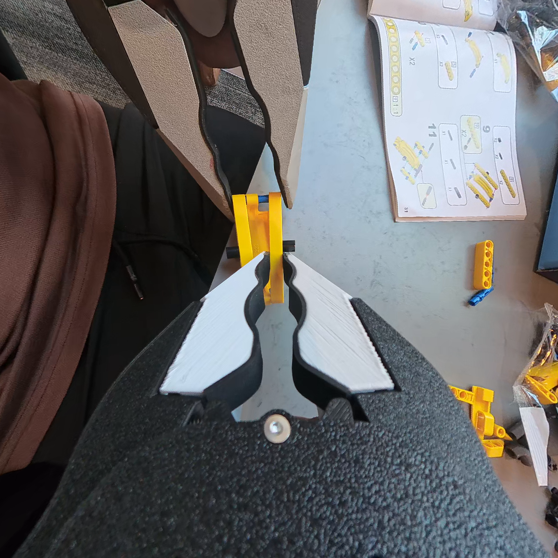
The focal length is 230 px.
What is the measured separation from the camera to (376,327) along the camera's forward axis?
0.08m

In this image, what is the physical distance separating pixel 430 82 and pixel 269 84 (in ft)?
0.56

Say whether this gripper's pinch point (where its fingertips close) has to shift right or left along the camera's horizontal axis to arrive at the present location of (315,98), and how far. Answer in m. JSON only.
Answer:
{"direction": "right", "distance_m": 0.029}

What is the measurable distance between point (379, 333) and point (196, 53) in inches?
7.00

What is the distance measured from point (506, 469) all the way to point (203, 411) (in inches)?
9.63

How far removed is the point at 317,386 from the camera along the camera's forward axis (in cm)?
6.9

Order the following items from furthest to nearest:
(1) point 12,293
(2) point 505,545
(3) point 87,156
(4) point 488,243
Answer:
(3) point 87,156, (4) point 488,243, (1) point 12,293, (2) point 505,545

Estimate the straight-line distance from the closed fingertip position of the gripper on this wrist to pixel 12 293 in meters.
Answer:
0.18

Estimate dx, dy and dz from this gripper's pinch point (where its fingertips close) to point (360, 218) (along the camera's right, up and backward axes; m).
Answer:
(0.063, 0.033, -0.027)

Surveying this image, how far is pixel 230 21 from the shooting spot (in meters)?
0.10

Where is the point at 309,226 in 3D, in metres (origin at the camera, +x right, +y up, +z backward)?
(0.022, 0.038, -0.172)

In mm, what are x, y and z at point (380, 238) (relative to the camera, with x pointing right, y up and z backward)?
(79, 31, -181)

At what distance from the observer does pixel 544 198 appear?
212mm

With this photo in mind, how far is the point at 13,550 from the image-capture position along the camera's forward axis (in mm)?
194

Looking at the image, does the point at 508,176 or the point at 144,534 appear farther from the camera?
the point at 508,176

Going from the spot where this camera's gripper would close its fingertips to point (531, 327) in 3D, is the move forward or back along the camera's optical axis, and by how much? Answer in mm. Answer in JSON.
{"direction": "forward", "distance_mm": 41}

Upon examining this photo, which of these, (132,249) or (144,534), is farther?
(132,249)

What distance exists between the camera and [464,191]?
0.645 ft

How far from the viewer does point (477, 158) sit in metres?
0.20

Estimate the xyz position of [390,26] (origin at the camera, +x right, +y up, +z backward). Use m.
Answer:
(0.091, 0.207, -0.192)

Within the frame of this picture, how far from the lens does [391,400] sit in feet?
0.20

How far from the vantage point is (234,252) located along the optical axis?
148 mm

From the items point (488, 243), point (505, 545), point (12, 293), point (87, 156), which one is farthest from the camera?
point (87, 156)

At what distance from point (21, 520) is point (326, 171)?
0.38 m

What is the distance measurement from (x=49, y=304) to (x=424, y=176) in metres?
0.32

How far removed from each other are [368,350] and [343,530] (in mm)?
44

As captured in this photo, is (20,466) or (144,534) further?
(20,466)
